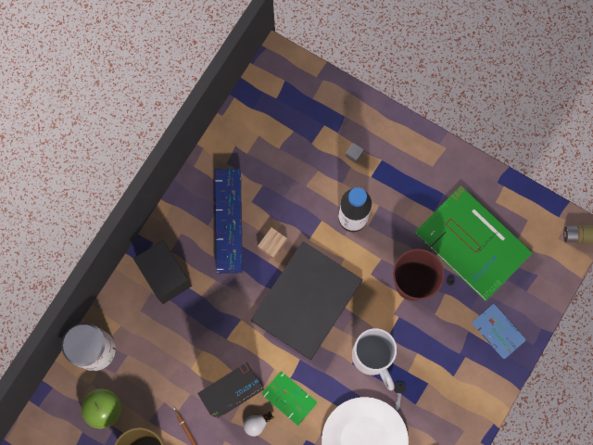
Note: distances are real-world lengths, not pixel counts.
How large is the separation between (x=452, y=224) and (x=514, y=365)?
274 millimetres

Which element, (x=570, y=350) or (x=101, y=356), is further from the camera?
(x=570, y=350)

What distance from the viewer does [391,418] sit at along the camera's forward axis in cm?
185.4

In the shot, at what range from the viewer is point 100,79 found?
280.2cm

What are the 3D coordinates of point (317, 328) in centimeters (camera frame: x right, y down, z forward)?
(3.7, 18.8, 188.0)

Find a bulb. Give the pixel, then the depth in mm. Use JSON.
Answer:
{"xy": [257, 424], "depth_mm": 1833}

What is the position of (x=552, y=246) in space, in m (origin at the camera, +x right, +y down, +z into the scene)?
(0.465, 0.043, 1.930)

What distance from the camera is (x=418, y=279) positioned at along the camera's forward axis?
1.915 m

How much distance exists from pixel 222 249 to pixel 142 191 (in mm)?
189

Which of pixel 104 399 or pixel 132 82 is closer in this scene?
pixel 104 399

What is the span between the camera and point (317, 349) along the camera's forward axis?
187.5 centimetres

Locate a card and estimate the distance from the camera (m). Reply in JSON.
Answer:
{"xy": [289, 398], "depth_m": 1.875}

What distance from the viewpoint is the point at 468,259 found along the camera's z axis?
6.270 ft

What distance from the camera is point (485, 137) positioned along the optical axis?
2.762 m

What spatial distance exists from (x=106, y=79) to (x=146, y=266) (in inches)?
42.48

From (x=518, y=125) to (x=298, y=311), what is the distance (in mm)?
1129

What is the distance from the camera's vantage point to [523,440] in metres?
2.601

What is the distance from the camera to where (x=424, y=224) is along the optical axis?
192.5 cm

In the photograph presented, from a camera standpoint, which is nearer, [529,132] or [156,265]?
[156,265]
